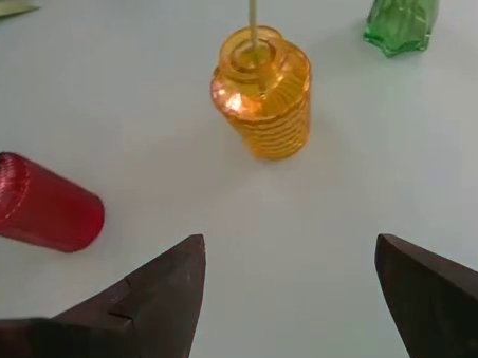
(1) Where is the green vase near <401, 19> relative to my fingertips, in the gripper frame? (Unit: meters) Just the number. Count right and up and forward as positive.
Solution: [0.101, 0.089, 0.219]
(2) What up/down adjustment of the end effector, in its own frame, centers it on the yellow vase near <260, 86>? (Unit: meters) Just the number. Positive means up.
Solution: 0.040
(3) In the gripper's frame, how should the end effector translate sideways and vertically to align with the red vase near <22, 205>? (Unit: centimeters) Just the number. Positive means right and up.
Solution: [-17.5, -3.5]
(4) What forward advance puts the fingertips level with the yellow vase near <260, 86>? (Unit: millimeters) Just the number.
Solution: 137
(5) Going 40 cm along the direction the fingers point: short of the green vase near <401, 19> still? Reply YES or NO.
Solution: NO
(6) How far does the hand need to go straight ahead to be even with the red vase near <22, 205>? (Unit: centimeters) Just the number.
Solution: 11.5
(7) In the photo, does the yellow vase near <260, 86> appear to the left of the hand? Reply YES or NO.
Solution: YES
